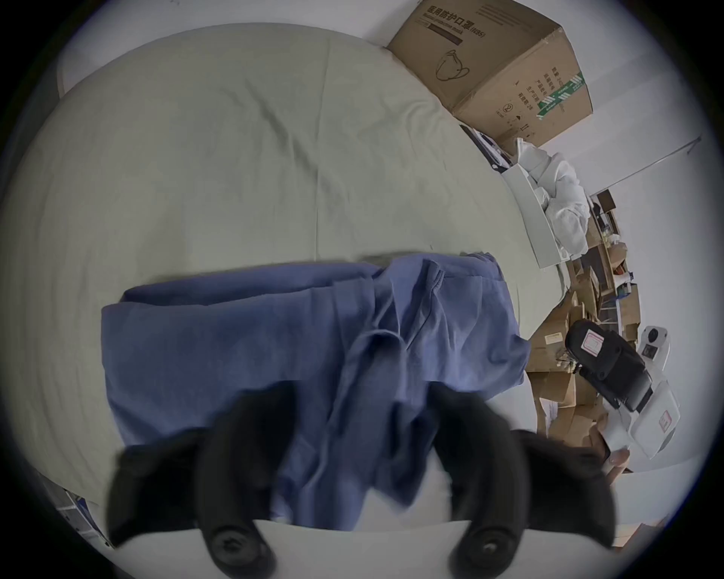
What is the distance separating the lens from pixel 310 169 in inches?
7.24

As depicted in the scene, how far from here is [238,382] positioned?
11.3 centimetres

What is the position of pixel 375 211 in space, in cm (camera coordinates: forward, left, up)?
(20.7, -1.3, 8.0)

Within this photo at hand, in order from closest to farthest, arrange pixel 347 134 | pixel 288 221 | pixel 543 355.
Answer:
pixel 288 221
pixel 347 134
pixel 543 355

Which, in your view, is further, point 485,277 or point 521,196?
point 521,196

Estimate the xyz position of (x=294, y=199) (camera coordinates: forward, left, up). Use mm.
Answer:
(170, 59, 79)

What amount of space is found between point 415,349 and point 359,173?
185 mm

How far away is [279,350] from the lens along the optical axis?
12.7 centimetres

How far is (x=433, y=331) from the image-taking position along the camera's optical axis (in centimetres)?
16.3

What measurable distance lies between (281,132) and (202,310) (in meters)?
0.196

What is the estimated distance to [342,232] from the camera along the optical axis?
0.184m

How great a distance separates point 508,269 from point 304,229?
33.5 cm

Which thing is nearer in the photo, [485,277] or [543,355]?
[485,277]

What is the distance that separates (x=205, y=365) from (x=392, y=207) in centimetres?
22.1

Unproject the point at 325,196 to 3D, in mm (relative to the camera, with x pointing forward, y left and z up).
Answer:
(184, 34, 86)

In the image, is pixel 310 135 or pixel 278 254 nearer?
pixel 278 254

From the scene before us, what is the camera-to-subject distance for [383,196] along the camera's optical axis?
217 millimetres

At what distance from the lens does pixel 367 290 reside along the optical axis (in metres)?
0.153

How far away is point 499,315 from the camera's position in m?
0.208

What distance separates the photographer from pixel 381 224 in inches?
8.10

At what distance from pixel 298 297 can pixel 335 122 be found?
234 millimetres

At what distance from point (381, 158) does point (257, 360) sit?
0.254m

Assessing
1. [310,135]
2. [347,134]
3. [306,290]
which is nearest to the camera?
[306,290]
